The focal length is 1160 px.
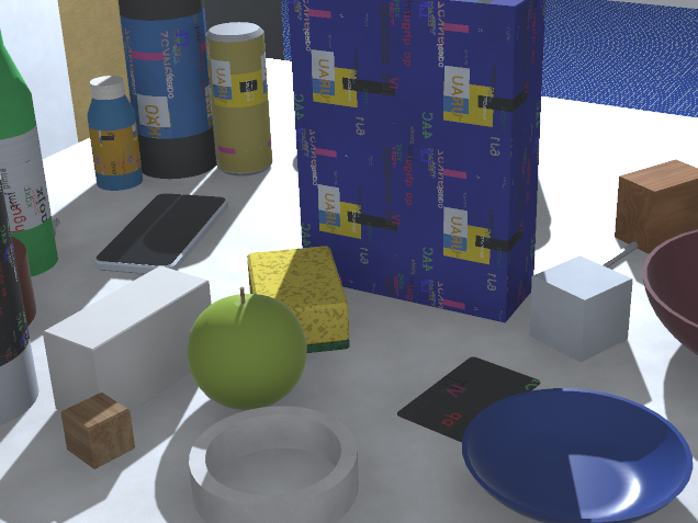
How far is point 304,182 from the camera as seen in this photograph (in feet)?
2.79

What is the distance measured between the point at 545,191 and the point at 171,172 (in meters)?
0.34

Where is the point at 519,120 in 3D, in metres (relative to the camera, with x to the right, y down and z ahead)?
(0.112, -0.093, 0.761)

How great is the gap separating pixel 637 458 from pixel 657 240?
0.954 ft

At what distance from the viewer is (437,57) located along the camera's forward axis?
756 mm

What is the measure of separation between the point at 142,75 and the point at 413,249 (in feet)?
1.16

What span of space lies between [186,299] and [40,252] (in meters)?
0.21

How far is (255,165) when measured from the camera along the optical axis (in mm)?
1076

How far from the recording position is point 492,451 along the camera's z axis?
0.66 m

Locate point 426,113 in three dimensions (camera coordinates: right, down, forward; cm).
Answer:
(5.2, -10.0, 77.7)

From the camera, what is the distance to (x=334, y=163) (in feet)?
2.72

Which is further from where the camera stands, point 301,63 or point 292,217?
point 292,217

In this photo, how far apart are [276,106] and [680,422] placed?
2.235 ft

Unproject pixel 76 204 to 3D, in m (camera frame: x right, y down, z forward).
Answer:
(-0.244, -0.051, 1.034)

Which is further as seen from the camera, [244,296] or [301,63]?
[301,63]

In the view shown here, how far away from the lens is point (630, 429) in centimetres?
67.1

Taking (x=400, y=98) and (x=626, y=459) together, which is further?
(x=400, y=98)

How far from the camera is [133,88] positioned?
3.468ft

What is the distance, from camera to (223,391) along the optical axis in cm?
69.7

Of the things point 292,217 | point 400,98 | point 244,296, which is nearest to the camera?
point 244,296

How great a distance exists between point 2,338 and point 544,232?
17.71 inches

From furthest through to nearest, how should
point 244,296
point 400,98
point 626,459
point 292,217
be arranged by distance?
point 292,217, point 400,98, point 244,296, point 626,459

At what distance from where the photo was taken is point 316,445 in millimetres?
679
